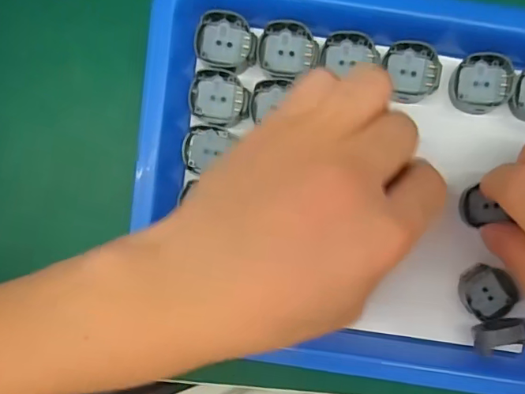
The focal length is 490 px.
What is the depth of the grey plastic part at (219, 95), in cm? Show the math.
Opposite edges: (189, 99), (249, 99)
Actual span ≈ 2.9 cm
Span in the image = 249 − 189 = 60 px
Depth = focal length × actual span / span in the image = 490 × 2.9 / 60 = 23.7 cm
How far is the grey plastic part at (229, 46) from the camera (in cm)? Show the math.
Opposite edges: (226, 11), (226, 71)
Actual span ≈ 2.8 cm
Span in the image = 71 − 11 = 60 px
Depth = focal length × actual span / span in the image = 490 × 2.8 / 60 = 22.9 cm
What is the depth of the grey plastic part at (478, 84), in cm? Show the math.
Opposite edges: (450, 84), (513, 84)
Actual span ≈ 3.0 cm
Span in the image = 513 − 450 = 63 px
Depth = focal length × actual span / span in the image = 490 × 3.0 / 63 = 23.3 cm
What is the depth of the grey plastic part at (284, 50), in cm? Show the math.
Opposite edges: (258, 50), (319, 50)
Actual span ≈ 2.9 cm
Span in the image = 319 − 258 = 61 px
Depth = focal length × actual span / span in the image = 490 × 2.9 / 61 = 23.3 cm
